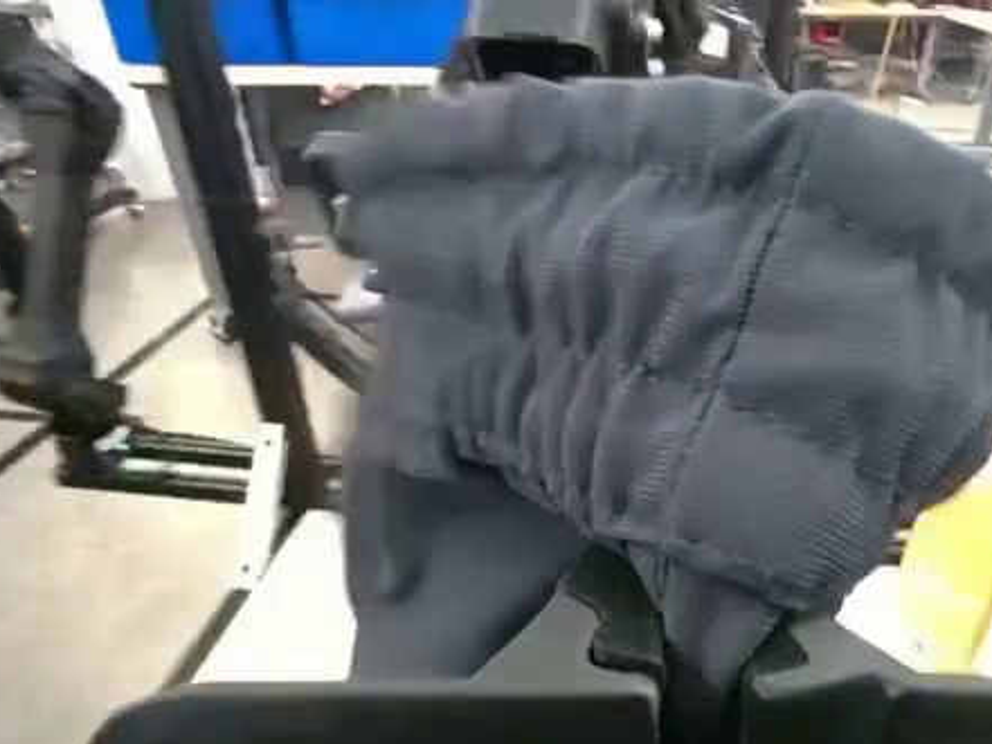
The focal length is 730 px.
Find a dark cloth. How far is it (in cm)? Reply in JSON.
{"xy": [727, 306], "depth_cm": 8.4}
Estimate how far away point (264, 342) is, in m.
0.638
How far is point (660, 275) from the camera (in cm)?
8.6
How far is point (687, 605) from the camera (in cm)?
7.5
